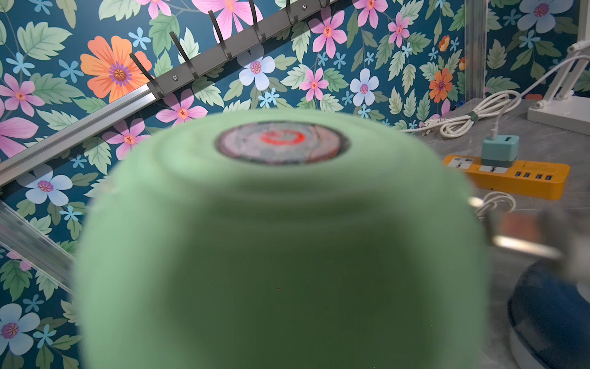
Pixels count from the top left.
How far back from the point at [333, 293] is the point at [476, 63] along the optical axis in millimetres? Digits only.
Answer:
531
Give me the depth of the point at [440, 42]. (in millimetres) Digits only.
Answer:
573
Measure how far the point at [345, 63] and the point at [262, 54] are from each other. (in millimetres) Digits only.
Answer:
211
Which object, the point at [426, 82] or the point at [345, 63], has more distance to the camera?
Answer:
point at [426, 82]
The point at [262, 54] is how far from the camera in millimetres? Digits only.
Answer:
462
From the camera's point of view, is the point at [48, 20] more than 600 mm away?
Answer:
No
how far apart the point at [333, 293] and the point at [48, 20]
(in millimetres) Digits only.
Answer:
585
